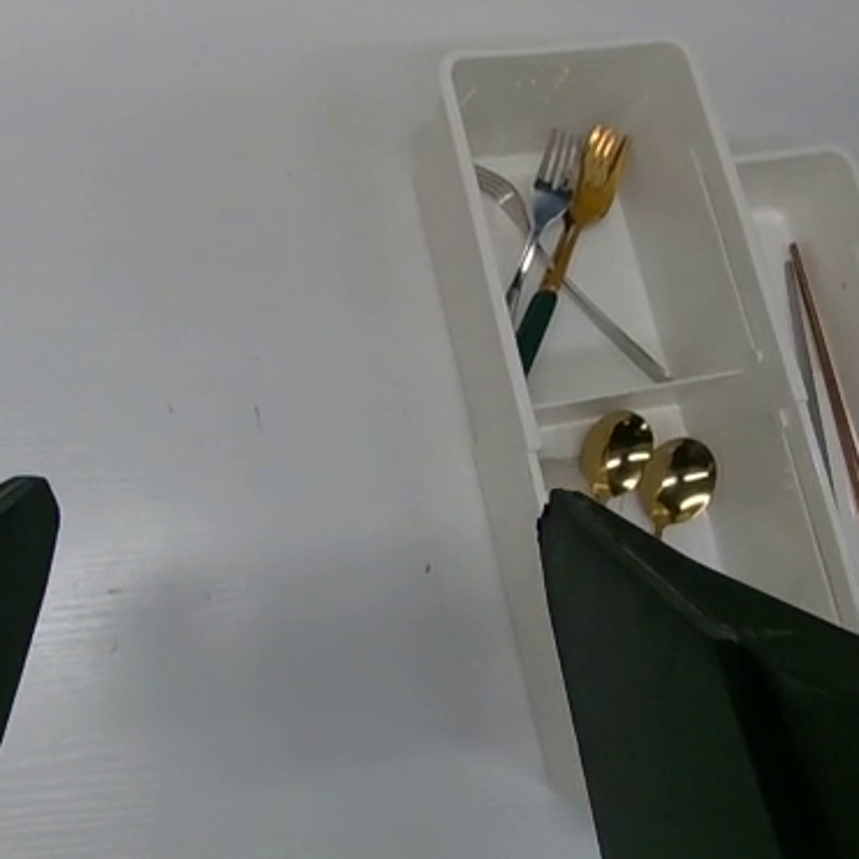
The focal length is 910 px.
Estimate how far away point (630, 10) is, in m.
0.571
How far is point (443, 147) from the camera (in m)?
0.455
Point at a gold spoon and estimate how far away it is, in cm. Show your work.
Location: (677, 487)
Edge pixels: (644, 502), (713, 460)
Size in pixels = √((713 − 644)² + (502 − 460)²) = 81 px
Real size ≈ 4.1 cm
Depth = focal length × real size ÷ size in pixels = 910 × 4.1 ÷ 81 = 46.1 cm
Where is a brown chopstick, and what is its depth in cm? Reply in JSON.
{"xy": [809, 306], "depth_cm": 54.4}
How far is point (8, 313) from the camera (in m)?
0.465
